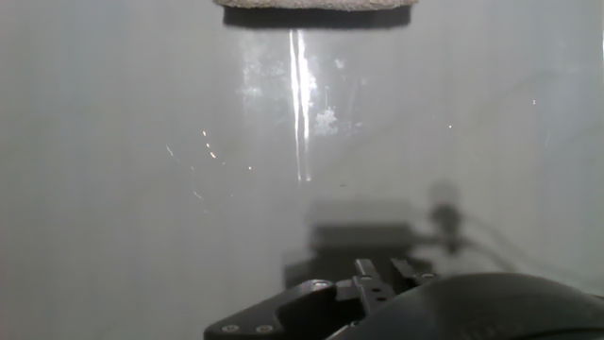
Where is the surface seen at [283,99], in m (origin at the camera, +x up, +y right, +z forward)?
(0.071, -0.024, 0.421)

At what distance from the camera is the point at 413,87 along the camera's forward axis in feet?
1.383

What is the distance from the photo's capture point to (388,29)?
41.7cm

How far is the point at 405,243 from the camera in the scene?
17.01 inches

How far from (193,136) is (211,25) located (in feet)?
0.358

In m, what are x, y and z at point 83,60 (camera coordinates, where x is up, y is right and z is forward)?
(0.107, -0.218, 0.416)

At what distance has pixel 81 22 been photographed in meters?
0.413

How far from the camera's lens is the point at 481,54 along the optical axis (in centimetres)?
42.0

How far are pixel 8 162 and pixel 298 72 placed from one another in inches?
11.83

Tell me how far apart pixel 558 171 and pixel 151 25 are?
0.426m

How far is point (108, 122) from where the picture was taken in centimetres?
42.0

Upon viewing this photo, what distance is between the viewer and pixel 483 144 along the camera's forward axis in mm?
426

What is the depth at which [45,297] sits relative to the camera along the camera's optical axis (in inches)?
16.97

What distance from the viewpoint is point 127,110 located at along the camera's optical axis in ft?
1.376

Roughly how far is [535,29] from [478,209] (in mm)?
184

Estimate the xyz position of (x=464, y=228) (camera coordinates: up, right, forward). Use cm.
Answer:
(-5.7, 15.8, 43.2)

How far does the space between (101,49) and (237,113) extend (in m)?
0.144

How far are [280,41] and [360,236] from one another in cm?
20.9
